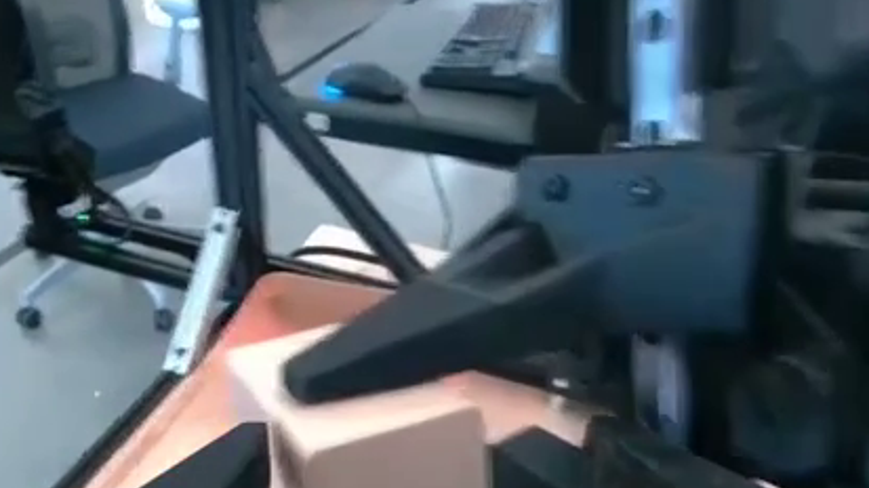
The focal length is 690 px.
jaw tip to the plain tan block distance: 0.3 in.
